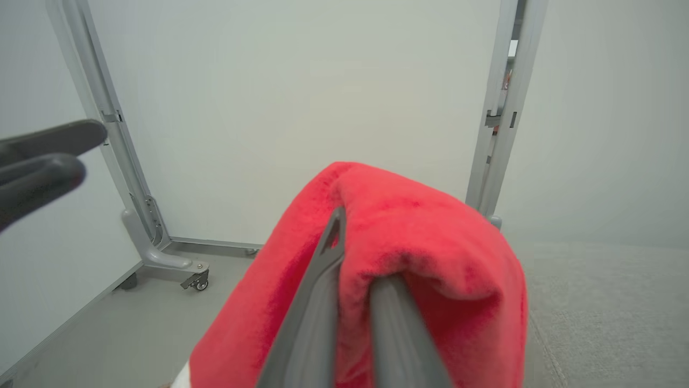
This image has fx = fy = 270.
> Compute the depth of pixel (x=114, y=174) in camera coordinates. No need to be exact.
Its depth is about 651 mm.
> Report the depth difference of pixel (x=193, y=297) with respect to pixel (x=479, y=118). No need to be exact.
Pixel (x=193, y=297) is farther by 162 mm.
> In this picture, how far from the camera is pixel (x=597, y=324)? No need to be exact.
Depth: 252 mm.
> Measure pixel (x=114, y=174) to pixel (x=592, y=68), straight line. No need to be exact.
I get 1090 mm.
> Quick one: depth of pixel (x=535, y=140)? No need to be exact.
Its depth is about 556 mm.
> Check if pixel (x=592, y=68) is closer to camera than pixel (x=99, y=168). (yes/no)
Yes.
